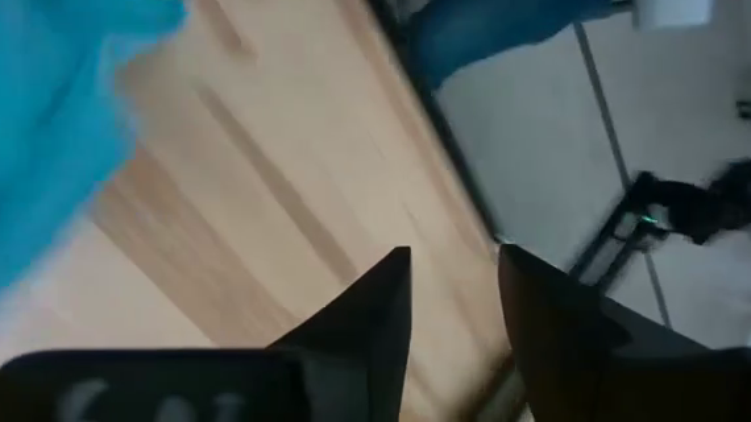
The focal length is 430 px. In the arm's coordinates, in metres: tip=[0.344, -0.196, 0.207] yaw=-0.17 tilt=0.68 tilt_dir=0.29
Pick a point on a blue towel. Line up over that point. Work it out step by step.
Blue towel: at (74, 23)
Spot straight below the gripper: (244, 202)
Offset right in the image ≈ -0.084 m
Offset up in the image ≈ 0.098 m
Image right, in the arm's axes = (cos(yaw), sin(yaw)) = (cos(-0.17), sin(-0.17)) = (0.986, -0.169)
Image up, in the arm's axes = (-sin(yaw), cos(yaw)) = (0.169, 0.986)
Move = offset right × image right + offset up × image up = -0.084 × (0.986, -0.169) + 0.098 × (0.169, 0.986) = (-0.066, 0.111) m
Target = tip + move = (0.344, -0.196) + (-0.066, 0.111) = (0.278, -0.085) m
Length of the move = √((-0.066)² + 0.111²) = 0.129 m
Already lined up (within 0.02 m)? 0.129 ≥ 0.02, so no
